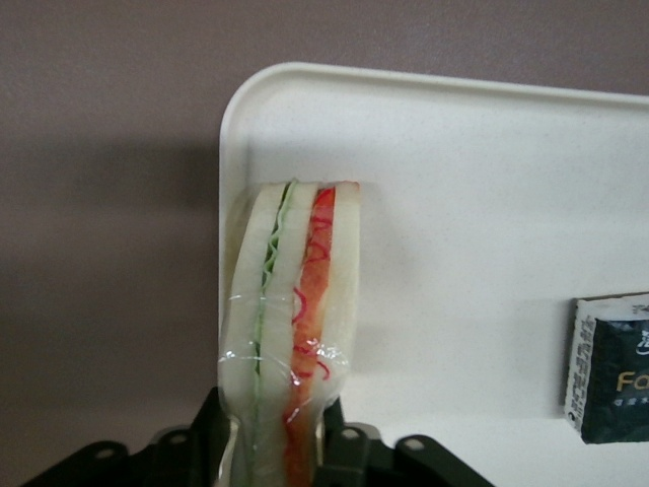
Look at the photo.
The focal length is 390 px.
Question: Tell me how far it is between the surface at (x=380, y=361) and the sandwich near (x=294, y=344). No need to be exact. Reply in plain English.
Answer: The straight-line distance between the surface at (x=380, y=361) and the sandwich near (x=294, y=344) is 10 centimeters.

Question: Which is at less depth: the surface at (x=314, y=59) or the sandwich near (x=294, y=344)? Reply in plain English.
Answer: In the comparison between the surface at (x=314, y=59) and the sandwich near (x=294, y=344), the closer to the camera is the sandwich near (x=294, y=344).

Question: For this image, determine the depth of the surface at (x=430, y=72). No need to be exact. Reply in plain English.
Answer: From the lens, the surface at (x=430, y=72) is about 18 centimeters away.

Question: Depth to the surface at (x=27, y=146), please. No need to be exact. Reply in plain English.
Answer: The estimated depth of the surface at (x=27, y=146) from the camera is 19 centimeters.

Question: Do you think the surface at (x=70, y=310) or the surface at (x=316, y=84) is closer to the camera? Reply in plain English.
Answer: Looking at the surface at (x=70, y=310) and the surface at (x=316, y=84), what sits nearer the lens is the surface at (x=316, y=84).

